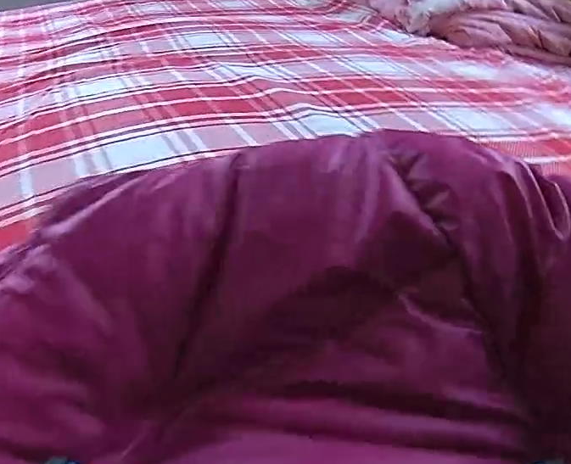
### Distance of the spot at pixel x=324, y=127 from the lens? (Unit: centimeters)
41.3

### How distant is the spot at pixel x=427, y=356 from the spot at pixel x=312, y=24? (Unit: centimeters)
76.3

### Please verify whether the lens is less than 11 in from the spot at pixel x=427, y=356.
Yes.

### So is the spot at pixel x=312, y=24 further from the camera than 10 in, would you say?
Yes.

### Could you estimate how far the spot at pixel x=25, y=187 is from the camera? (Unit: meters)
0.305

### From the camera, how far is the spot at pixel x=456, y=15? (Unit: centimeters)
80.8

